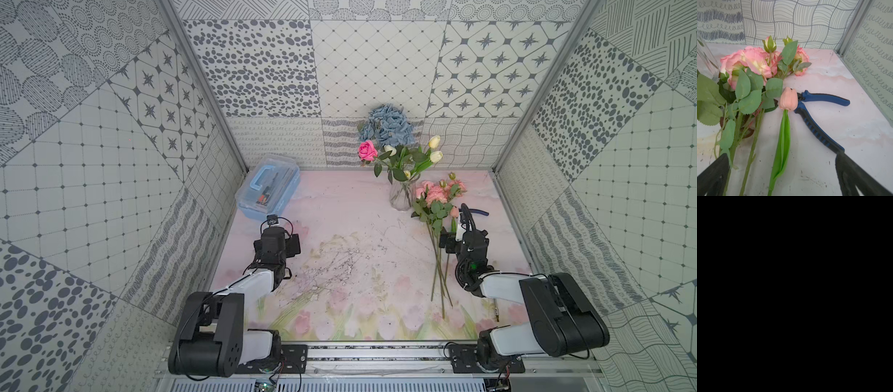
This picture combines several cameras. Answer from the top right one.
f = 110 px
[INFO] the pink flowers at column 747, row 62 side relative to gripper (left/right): left
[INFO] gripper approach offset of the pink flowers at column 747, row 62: 11.2 centimetres
